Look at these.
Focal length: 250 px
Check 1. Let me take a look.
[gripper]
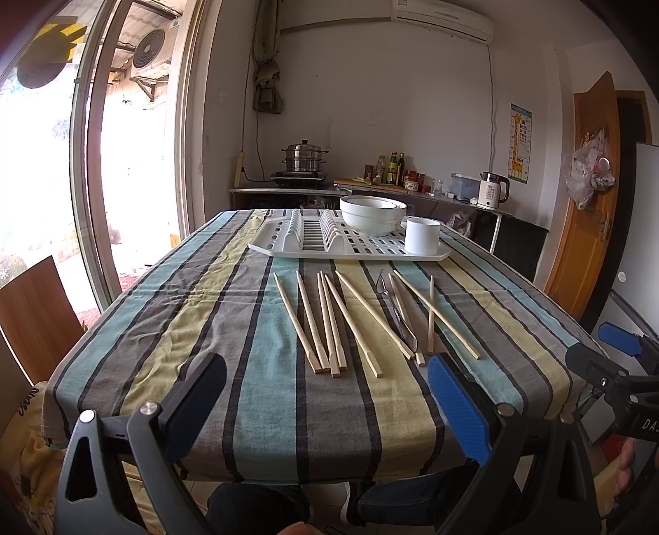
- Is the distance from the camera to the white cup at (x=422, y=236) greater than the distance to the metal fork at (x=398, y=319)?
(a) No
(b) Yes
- b
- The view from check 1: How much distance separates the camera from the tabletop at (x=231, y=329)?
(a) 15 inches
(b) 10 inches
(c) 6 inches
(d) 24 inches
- b
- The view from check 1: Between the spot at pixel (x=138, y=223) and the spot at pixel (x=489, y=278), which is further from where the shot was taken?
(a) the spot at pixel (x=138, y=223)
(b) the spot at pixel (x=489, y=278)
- a
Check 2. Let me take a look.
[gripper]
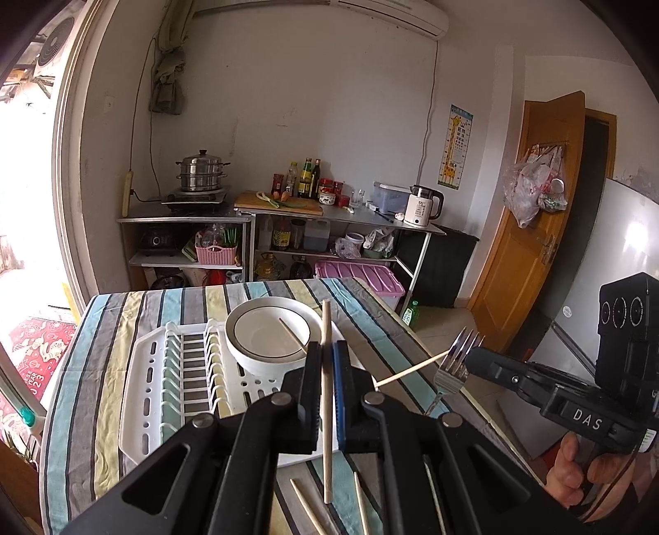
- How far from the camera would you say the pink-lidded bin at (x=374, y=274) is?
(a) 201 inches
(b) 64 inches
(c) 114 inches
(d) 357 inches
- b
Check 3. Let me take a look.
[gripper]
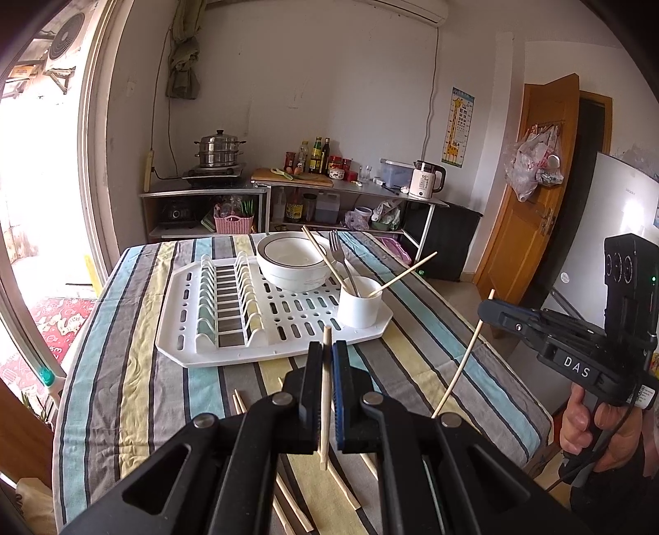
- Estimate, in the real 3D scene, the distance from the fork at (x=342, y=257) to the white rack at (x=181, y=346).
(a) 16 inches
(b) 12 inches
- b
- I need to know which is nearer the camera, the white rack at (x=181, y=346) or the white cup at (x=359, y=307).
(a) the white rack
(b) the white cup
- a
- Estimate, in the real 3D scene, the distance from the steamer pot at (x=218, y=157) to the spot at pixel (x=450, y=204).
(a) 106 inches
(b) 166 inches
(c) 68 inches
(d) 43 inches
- c
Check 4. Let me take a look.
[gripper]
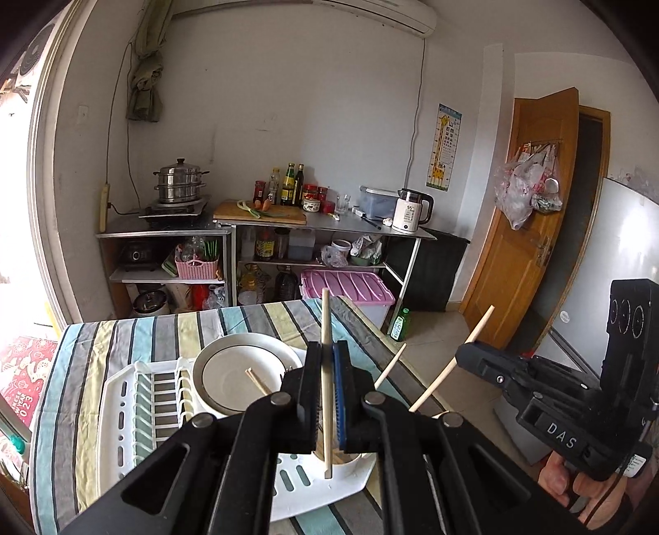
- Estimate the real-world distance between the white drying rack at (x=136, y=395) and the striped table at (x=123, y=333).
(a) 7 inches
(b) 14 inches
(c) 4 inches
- a
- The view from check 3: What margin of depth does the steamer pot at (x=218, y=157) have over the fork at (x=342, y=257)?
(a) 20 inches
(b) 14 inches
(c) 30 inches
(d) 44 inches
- c
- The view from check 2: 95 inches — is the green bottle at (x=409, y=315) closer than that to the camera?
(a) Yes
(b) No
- a
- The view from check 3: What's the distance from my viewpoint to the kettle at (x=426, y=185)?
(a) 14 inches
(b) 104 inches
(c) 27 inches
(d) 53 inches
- d
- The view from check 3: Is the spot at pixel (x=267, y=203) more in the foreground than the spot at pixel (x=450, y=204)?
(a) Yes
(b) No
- a
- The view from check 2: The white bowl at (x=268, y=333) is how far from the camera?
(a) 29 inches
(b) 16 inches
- b
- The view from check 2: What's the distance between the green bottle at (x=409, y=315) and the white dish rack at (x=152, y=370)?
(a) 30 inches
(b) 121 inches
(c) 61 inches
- c
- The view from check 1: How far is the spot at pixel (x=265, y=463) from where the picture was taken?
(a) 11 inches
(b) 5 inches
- b
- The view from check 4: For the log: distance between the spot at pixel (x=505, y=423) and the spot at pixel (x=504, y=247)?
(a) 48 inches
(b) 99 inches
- a
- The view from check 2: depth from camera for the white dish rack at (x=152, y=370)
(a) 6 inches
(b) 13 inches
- b
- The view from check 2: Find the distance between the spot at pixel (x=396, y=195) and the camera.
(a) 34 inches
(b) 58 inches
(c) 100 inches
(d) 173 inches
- b
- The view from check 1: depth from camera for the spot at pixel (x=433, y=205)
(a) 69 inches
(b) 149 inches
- a
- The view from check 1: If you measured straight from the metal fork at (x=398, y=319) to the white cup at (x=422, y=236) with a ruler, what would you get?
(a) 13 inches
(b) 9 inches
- b
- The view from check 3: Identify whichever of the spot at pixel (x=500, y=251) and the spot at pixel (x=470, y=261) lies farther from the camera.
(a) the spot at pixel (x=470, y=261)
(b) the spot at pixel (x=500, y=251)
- a
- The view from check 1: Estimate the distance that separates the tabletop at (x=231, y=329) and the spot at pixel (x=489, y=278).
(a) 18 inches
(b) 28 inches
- a
